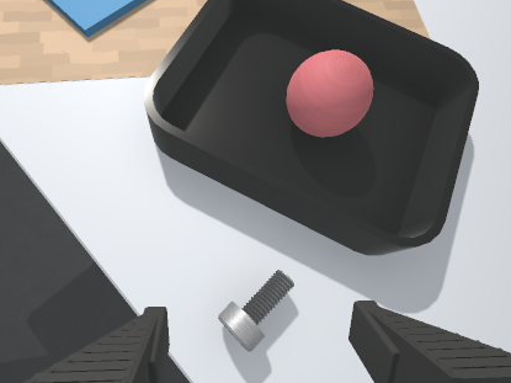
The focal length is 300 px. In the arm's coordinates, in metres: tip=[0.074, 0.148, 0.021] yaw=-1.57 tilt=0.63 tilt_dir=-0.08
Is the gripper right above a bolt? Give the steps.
Bolt: at (256, 310)
Spot straight below the gripper: (236, 314)
Gap right in the image ≈ 0.014 m
Gap up in the image ≈ 0.002 m
Image right, in the arm's axes = (cos(yaw), sin(yaw)) = (cos(-1.57), sin(-1.57)) = (0.001, -1.000)
Image up, in the arm's axes = (-sin(yaw), cos(yaw)) = (1.000, 0.001)
Move = gap right × image right + gap up × image up = 0.014 × (0.001, -1.000) + 0.002 × (1.000, 0.001) = (0.002, -0.014) m
New position = tip + move = (0.074, 0.148) + (0.002, -0.014) = (0.076, 0.134) m
Distance to move = √(0.002² + (-0.014)²) = 0.014 m
Lined up (within 0.02 m)? 0.014 < 0.02, so yes
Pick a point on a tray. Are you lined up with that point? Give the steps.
Tray: at (253, 122)
Spot straight below the gripper: (236, 314)
Gap right in the image ≈ 0.025 m
Gap up in the image ≈ 0.155 m
Image right, in the arm's axes = (cos(yaw), sin(yaw)) = (cos(-1.57), sin(-1.57)) = (0.001, -1.000)
Image up, in the arm's axes = (-sin(yaw), cos(yaw)) = (1.000, 0.001)
Move = gap right × image right + gap up × image up = 0.025 × (0.001, -1.000) + 0.155 × (1.000, 0.001) = (0.155, -0.025) m
New position = tip + move = (0.074, 0.148) + (0.155, -0.025) = (0.229, 0.123) m
Distance to move = √(0.155² + (-0.025)²) = 0.157 m
Lined up (within 0.02 m)? 0.157 ≥ 0.02, so no
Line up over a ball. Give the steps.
Ball: at (329, 92)
Spot straight below the gripper: (236, 314)
Gap right in the image ≈ 0.066 m
Gap up in the image ≈ 0.143 m
Image right, in the arm's axes = (cos(yaw), sin(yaw)) = (cos(-1.57), sin(-1.57)) = (0.001, -1.000)
Image up, in the arm's axes = (-sin(yaw), cos(yaw)) = (1.000, 0.001)
Move = gap right × image right + gap up × image up = 0.066 × (0.001, -1.000) + 0.143 × (1.000, 0.001) = (0.143, -0.066) m
New position = tip + move = (0.074, 0.148) + (0.143, -0.066) = (0.217, 0.082) m
Distance to move = √(0.143² + (-0.066)²) = 0.157 m
Already lined up (within 0.02 m)? 0.157 ≥ 0.02, so no
